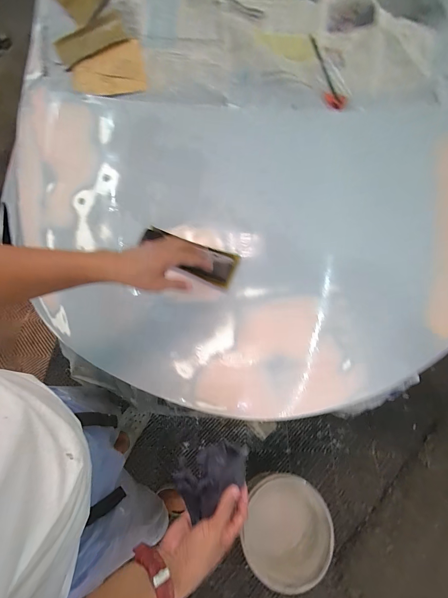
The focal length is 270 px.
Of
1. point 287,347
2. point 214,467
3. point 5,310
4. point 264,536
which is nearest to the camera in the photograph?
point 214,467

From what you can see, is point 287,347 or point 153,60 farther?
point 153,60

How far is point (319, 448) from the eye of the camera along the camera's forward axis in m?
1.245

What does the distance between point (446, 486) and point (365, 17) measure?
1.772m

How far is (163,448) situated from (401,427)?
3.704 ft

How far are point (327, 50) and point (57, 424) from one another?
3.726 feet

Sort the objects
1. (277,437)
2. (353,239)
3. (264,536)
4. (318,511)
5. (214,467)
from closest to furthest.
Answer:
(214,467), (353,239), (318,511), (264,536), (277,437)

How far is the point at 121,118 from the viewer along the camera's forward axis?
0.745 meters

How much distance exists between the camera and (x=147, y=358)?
61.9cm

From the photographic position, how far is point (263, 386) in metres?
0.600

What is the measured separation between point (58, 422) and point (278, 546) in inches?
42.32

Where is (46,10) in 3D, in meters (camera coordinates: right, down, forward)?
(-0.537, -0.872, 0.813)

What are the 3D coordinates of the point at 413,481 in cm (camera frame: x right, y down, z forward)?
(84.1, 80.7, 119.2)

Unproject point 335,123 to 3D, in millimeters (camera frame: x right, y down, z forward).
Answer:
(312, -492, 755)

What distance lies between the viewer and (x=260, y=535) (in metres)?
1.018

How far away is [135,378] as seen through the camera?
613 millimetres

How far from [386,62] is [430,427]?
149.5 cm

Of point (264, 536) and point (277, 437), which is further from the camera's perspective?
point (277, 437)

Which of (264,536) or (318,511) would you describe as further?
(264,536)

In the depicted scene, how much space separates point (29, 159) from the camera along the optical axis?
2.465ft

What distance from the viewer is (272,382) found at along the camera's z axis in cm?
59.8

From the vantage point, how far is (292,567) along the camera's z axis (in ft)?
2.908

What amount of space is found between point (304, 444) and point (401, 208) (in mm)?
1065
